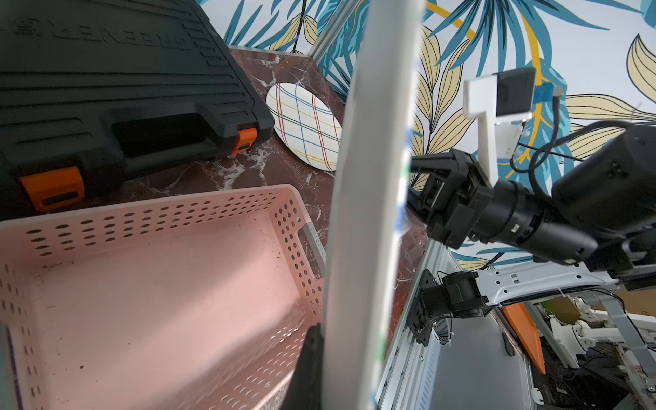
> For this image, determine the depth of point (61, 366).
Approximately 20.7 centimeters.
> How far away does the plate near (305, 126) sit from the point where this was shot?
Roughly 59.7 centimeters from the viewpoint.
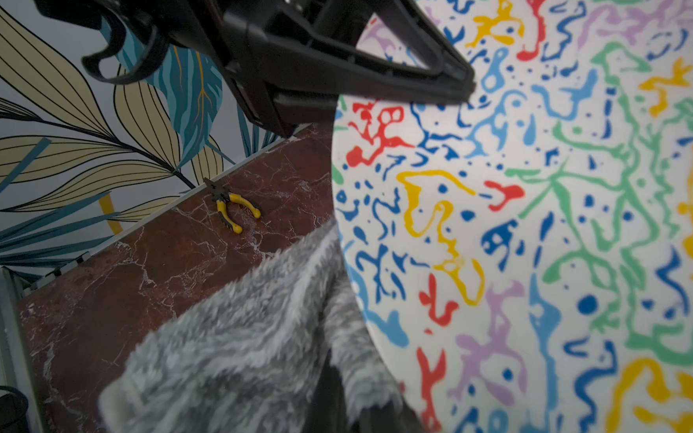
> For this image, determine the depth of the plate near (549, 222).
Approximately 8.8 centimeters.
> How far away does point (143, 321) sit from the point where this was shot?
Roughly 35.7 centimeters from the viewpoint.
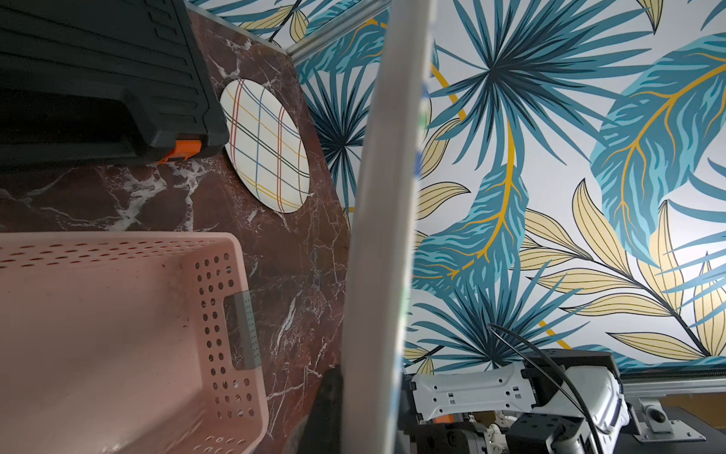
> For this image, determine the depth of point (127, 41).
Approximately 27.6 centimeters.
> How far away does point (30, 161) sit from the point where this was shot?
Roughly 21.4 centimeters from the viewpoint.
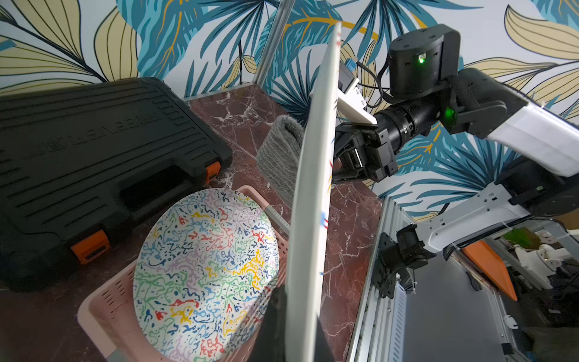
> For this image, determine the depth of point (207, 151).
Approximately 44.2 centimeters.
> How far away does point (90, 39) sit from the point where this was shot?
Roughly 37.2 centimeters from the viewpoint.
